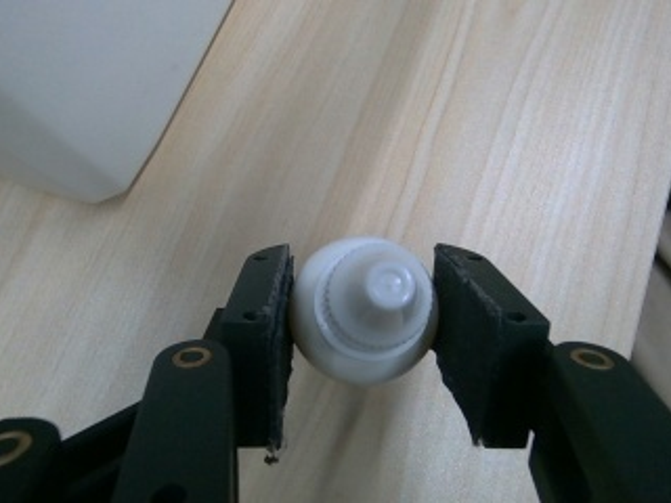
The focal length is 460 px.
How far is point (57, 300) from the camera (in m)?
0.14
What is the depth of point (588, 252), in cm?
14.6
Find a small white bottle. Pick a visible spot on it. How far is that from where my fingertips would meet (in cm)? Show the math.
Where the fingertips would meet: pixel (361, 281), depth ~ 11.4 cm
Small white bottle: pixel (363, 300), depth ~ 8.1 cm
Ahead = object depth - fingertip depth = 8.1 - 11.4 = -3.3 cm
Right of the fingertips ~ -0.2 cm
Down from the fingertips ~ 0.1 cm
Distance = sqrt(ahead**2 + right**2 + down**2) = sqrt((-3.3)**2 + (-0.2)**2 + 0.1**2) = 3.3 cm
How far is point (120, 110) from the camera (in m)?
0.12
